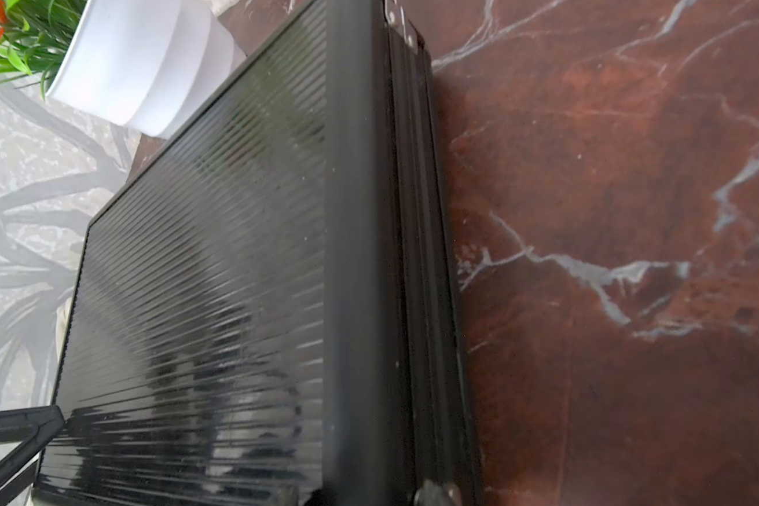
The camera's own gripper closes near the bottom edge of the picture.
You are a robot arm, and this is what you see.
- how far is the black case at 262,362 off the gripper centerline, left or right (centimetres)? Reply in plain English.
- Seen from the wrist camera, the black case at 262,362 is offset from the fingertips by 3.1 cm left.
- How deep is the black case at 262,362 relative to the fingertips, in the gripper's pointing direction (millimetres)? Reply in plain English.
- The approach-axis offset between the TCP and the black case at 262,362 is 37 mm.
